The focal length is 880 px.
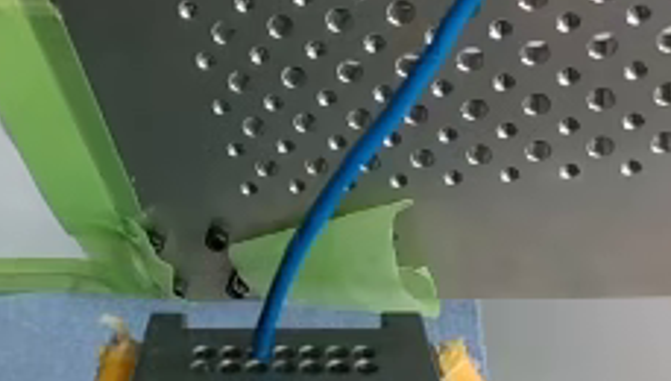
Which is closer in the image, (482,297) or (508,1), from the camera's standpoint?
(508,1)

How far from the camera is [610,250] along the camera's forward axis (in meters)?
0.351

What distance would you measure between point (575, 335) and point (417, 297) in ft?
0.261

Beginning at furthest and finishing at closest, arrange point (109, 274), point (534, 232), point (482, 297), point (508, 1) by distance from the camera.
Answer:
point (109, 274) → point (482, 297) → point (534, 232) → point (508, 1)

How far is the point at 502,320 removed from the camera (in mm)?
410

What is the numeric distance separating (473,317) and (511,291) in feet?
0.136

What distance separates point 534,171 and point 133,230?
0.170 metres

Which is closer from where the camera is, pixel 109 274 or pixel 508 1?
pixel 508 1

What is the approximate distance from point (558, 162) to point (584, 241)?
4.1cm

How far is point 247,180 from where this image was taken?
0.353 metres

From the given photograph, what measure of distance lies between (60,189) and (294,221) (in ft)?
0.338

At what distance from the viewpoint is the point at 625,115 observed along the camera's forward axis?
30.9 centimetres

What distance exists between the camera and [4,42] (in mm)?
323

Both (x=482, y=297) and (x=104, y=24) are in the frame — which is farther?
(x=482, y=297)

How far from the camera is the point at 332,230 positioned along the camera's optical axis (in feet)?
1.186

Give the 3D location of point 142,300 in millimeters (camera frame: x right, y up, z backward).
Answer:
(-93, -53, -417)

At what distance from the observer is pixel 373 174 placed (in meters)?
0.343

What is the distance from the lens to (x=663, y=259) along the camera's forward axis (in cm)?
35.0

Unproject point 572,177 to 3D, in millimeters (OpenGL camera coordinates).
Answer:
(86, 4, -330)

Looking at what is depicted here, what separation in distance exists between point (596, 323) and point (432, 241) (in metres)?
0.090

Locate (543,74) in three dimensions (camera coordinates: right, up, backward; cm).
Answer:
(6.8, 3.8, -30.2)

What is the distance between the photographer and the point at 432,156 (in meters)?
0.334

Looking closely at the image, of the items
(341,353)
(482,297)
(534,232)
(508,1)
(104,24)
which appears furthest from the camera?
(482,297)
